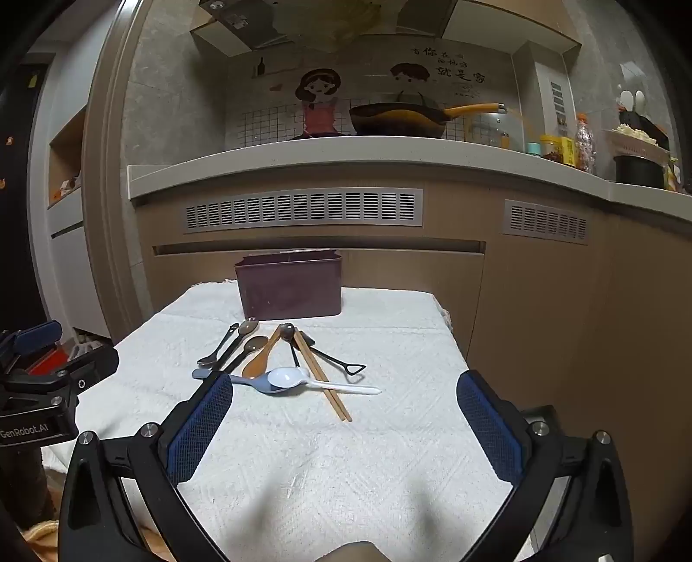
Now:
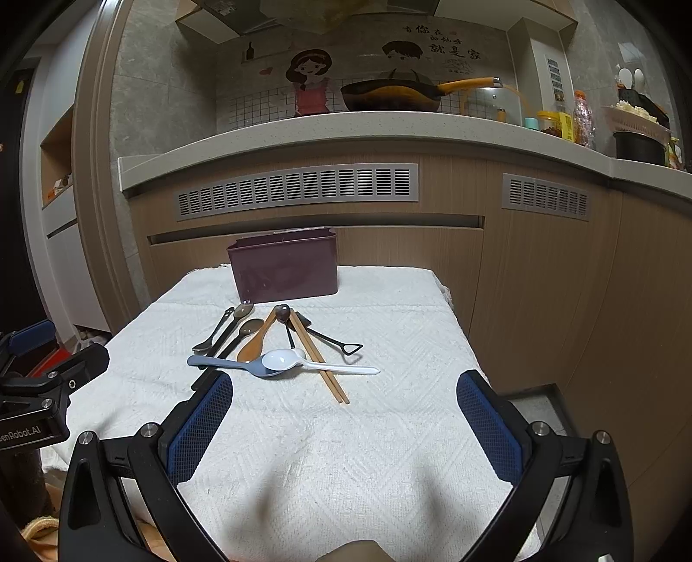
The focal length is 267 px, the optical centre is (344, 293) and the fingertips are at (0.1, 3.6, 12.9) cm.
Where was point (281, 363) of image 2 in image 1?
[286, 381]
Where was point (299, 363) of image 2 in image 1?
[303, 381]
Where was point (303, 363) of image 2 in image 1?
[307, 382]
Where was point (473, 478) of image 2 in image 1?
[469, 492]
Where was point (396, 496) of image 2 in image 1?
[396, 508]
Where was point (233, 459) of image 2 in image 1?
[237, 471]
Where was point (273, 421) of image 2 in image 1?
[277, 435]
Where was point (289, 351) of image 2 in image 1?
[294, 369]
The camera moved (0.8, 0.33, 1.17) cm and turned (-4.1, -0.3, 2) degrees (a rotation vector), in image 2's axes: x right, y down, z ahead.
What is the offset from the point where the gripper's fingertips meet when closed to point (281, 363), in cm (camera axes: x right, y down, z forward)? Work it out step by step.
Same point in image 1: (286, 381)
Lens distortion: small
Without the rotation = (286, 381) rotated by (4.1, 0.3, -2) degrees = (291, 362)
Disparity in x = 291 - 281 = 10 px
Pixels from centre = 291 - 344 = -53 px
Depth = (focal length * move right - pixels from centre * move ahead) / disparity = (267 * 0.8 - (-53) * 1.17) / 10 = (213.6 - (-62.01)) / 10 = 275.61 / 10 = 27.6 cm
Right of the camera: about -6.8 cm
Down from the camera: about 7.7 cm
From the fingertips = (right, down, depth) - fingertips = (-6.8, 7.7, 27.6) - (0.1, 3.6, 12.9) = (-6.9, 4.1, 14.7) cm
Would the fingertips close on that exact spot? no
